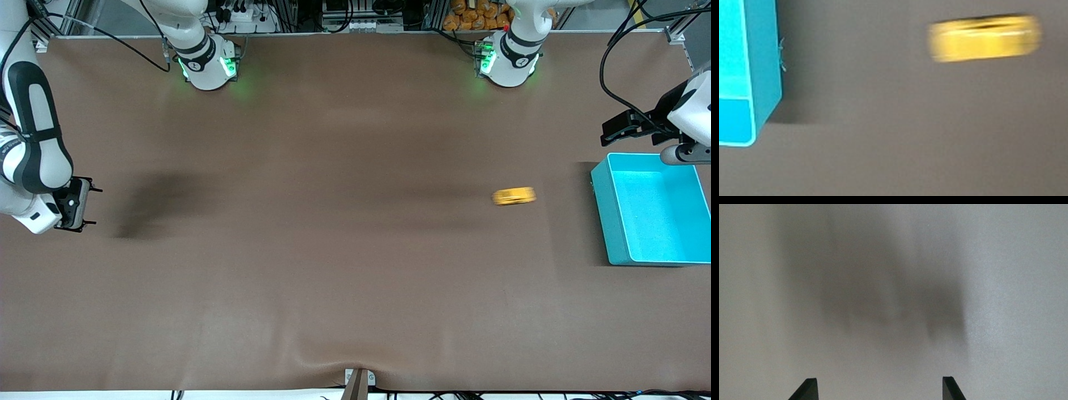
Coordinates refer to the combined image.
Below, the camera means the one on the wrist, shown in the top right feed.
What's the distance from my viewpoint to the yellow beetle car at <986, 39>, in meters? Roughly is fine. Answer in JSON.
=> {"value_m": 0.60}
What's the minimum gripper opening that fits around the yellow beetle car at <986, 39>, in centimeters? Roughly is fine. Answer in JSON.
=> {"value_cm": 5}
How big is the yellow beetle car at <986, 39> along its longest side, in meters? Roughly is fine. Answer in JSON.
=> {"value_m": 0.13}
